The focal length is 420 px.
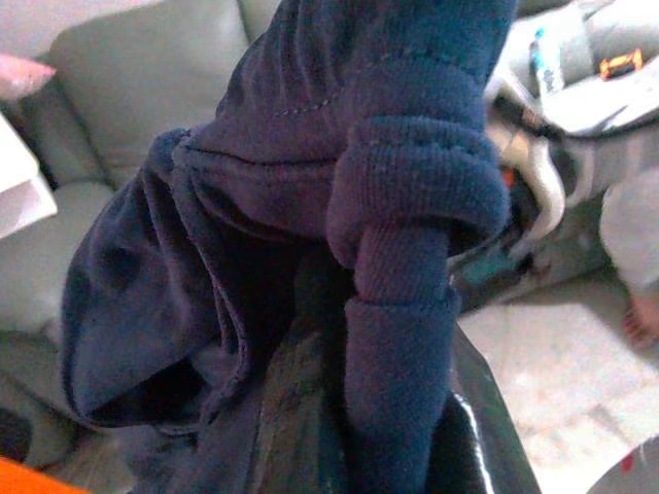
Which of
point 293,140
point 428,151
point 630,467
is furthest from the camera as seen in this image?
point 630,467

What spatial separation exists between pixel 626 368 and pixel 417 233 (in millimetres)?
1114

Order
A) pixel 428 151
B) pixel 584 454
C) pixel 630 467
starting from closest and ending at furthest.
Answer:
pixel 428 151, pixel 630 467, pixel 584 454

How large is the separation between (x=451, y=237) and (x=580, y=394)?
3.427 feet

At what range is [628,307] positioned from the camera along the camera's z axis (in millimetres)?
1012

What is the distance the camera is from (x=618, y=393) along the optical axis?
89.0cm

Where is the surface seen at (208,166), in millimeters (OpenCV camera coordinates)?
(-28, -18, 93)

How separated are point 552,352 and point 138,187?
3.528ft

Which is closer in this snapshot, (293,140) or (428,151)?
(428,151)

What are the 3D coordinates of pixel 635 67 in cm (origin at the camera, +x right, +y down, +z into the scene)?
(78.5, -46.6, 107.6)

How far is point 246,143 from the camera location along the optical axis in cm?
8.6

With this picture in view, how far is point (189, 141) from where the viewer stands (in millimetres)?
102

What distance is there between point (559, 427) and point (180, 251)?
38.88 inches

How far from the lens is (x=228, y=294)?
0.319 feet

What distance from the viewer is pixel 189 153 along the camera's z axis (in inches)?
3.88

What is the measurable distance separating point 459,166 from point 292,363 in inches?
1.53

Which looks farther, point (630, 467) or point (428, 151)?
point (630, 467)

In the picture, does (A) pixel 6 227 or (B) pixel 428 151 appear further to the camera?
(A) pixel 6 227

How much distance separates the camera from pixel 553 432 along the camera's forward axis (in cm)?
86.2

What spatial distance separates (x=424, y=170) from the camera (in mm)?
54

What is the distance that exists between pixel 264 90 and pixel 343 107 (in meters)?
0.03

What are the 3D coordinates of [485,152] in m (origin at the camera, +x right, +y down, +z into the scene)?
(0.021, -0.013, 0.057)

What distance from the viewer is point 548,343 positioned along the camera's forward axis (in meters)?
1.01
